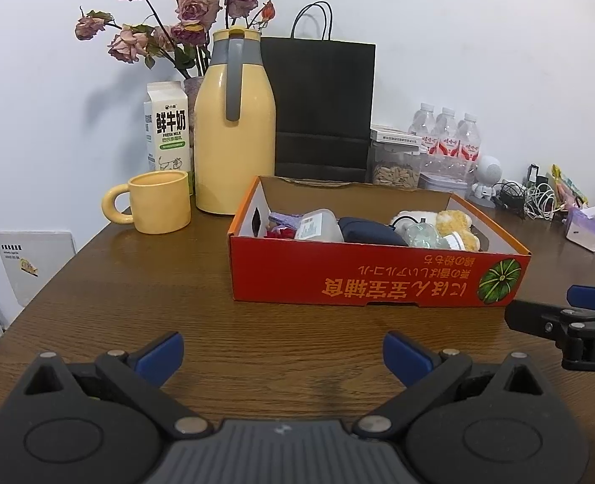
Question: If I drew a straight line from the black paper bag located at (322,110) to the red cardboard box located at (374,276), how long would it be? (in cm) Format: JSON
Answer: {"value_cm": 41.1}

Question: If I drew a straight line from the milk carton located at (168,129) to the yellow jug located at (236,131), how long would it be? (in cm) Format: JSON
Answer: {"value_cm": 16.6}

Question: If I drew a straight line from the yellow mug located at (158,203) to the dark blue pouch located at (370,233), how long would it be? (in cm) Format: JSON
Answer: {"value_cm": 28.7}

